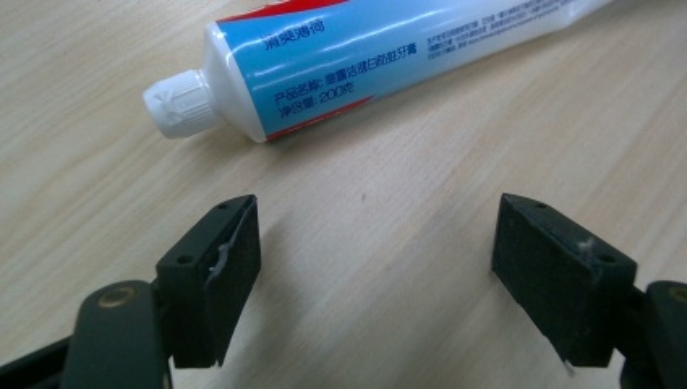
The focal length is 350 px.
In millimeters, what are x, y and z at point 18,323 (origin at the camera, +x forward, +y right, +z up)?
(114, -106, -42)

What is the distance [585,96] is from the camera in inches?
5.21

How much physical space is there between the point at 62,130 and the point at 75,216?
38mm

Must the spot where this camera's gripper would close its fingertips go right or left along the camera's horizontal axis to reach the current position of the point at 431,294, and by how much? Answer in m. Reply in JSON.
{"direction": "right", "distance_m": 0.018}

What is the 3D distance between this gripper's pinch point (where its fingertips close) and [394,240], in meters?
0.011

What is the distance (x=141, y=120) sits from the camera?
0.450 feet

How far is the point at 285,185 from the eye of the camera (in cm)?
12.5

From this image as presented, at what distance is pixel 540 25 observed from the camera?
0.125m

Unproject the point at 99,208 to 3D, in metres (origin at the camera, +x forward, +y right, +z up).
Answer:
(0.126, -0.088, -0.005)

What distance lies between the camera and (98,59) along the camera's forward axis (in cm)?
14.9

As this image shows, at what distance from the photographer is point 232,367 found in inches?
4.16

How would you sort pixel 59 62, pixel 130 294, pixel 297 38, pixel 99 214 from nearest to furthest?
pixel 130 294
pixel 297 38
pixel 99 214
pixel 59 62

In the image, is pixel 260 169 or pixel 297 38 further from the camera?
pixel 260 169

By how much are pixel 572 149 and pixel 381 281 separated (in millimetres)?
83

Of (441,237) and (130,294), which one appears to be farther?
(441,237)

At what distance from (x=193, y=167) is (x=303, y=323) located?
0.226ft

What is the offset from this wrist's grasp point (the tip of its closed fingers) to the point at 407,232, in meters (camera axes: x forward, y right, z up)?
(0.004, 0.012, -0.005)

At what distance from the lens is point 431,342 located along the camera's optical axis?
0.106 m

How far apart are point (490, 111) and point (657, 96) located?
6.3 cm

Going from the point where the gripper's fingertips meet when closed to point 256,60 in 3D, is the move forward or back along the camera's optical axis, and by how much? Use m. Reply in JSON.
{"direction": "back", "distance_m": 0.019}

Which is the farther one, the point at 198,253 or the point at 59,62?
the point at 59,62

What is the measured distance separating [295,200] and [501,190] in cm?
7.1

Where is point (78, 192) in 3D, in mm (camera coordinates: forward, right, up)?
(128, -97, 1)

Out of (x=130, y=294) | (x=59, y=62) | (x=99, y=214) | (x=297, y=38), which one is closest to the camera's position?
(x=130, y=294)

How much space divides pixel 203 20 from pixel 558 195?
159mm

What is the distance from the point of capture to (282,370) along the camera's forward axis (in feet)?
0.344

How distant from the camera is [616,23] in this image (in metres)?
0.143
